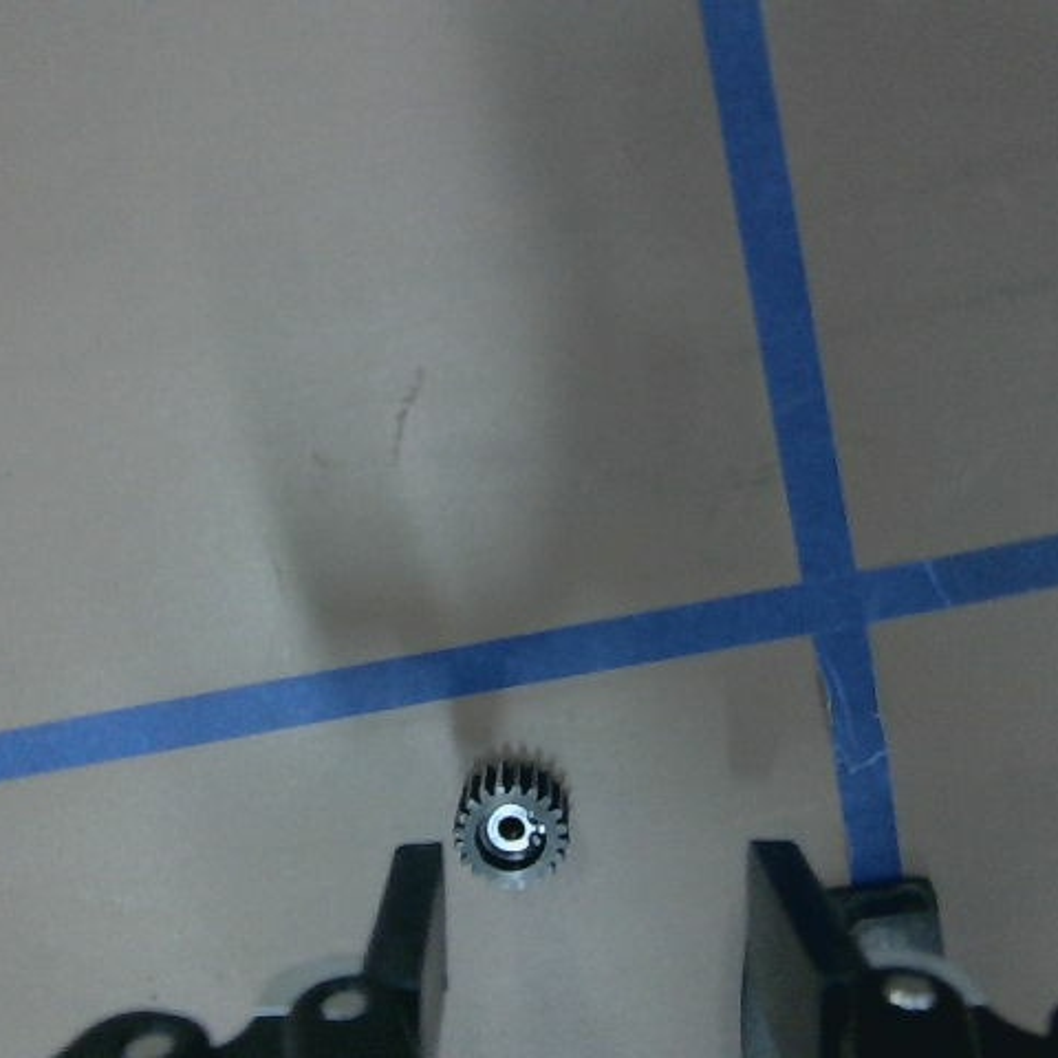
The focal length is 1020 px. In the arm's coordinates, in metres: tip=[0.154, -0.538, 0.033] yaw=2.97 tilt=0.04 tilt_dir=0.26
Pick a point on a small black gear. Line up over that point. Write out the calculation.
Small black gear: pixel (512, 816)
Spot straight below the gripper: (587, 800)
Gap right in the image ≈ -0.014 m
Gap up in the image ≈ -0.001 m
Image right, in the arm's axes = (cos(yaw), sin(yaw)) = (cos(2.97), sin(2.97)) = (-0.985, 0.171)
Image up, in the arm's axes = (-sin(yaw), cos(yaw)) = (-0.171, -0.985)
Move = gap right × image right + gap up × image up = -0.014 × (-0.985, 0.171) + (-0.001) × (-0.171, -0.985) = (0.014, -0.001) m
Target = tip + move = (0.154, -0.538) + (0.014, -0.001) = (0.168, -0.539) m
Length of the move = √(0.014² + (-0.001)²) = 0.014 m
Lined up before the move (within 0.02 m)? 0.014 < 0.02, so yes
